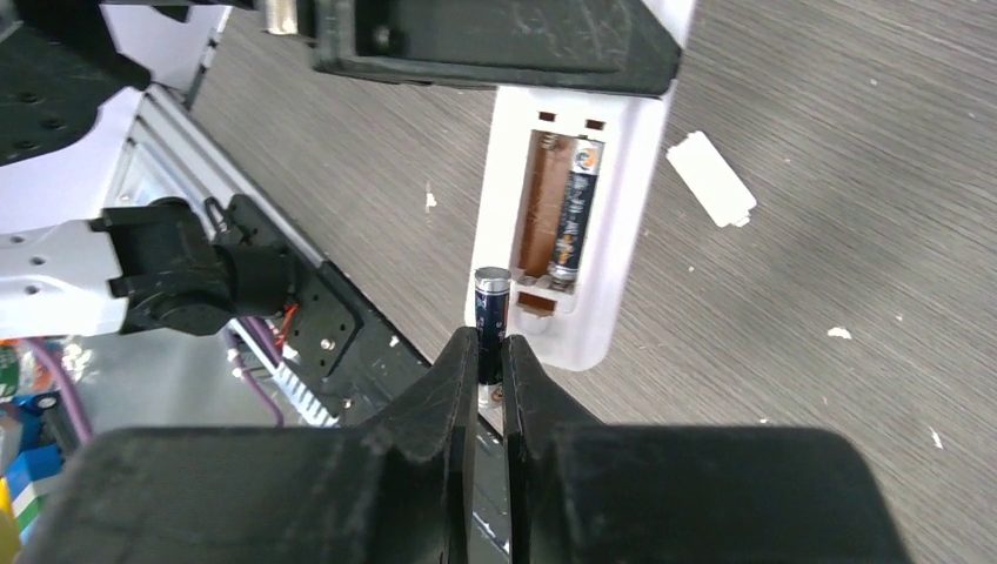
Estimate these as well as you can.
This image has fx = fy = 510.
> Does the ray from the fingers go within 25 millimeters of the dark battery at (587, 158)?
No
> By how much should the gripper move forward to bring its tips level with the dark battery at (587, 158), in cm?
3.5 centimeters
